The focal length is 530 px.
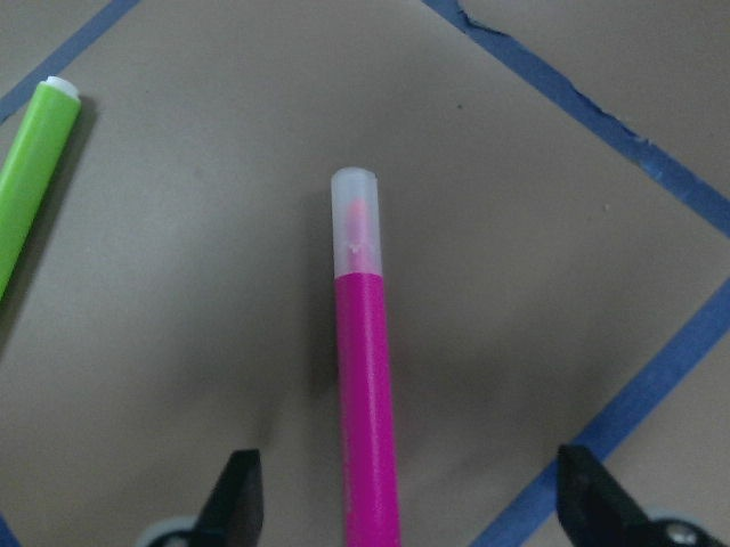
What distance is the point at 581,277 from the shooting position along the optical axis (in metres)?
0.167

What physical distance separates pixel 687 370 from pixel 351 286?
0.337 ft

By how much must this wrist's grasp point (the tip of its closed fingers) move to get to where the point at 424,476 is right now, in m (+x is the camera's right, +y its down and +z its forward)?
(0.006, 0.004, 0.000)

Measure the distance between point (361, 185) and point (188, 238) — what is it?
0.217 feet

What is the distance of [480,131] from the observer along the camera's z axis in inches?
7.22

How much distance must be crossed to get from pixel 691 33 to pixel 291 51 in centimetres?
14.2

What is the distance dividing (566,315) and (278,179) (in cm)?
10.8

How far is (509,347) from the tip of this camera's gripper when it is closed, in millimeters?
48

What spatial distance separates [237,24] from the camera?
0.209 meters

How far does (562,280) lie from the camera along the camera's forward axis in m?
0.168

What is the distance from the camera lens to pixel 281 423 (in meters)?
0.170

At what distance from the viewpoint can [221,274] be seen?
0.185 m

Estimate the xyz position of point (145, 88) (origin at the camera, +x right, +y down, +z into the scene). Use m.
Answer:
(-0.087, -0.073, 0.208)

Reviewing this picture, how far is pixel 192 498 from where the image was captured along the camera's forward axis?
16.9 cm

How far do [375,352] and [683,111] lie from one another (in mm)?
129

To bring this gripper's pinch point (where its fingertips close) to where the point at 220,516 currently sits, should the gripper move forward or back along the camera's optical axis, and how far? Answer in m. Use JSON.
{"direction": "back", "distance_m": 0.046}

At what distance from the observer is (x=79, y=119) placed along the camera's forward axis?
0.209 meters

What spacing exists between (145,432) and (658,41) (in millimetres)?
219

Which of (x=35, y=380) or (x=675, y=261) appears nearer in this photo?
(x=675, y=261)

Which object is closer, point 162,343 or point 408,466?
point 408,466

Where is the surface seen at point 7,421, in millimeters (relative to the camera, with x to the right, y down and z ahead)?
(-125, 51, 184)

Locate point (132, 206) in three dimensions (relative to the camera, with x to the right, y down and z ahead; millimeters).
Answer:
(-87, -25, 196)

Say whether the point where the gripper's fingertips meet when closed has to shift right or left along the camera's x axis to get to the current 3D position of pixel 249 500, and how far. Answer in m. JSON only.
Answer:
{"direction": "left", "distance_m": 0.042}

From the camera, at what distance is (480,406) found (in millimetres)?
163
